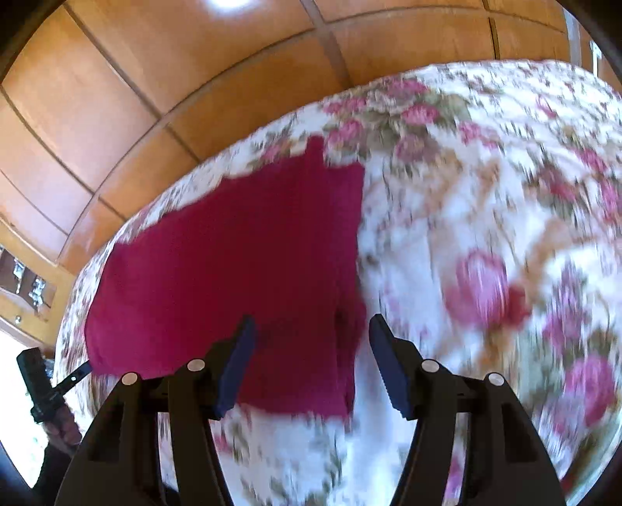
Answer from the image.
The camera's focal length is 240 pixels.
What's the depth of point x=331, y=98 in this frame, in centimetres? 34.2 centimetres
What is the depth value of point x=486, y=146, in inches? 7.3 inches
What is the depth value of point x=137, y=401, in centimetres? 5.3 centimetres
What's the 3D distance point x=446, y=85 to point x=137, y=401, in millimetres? 462 millimetres
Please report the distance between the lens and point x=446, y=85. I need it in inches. 9.9 inches
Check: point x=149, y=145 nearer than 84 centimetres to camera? Yes
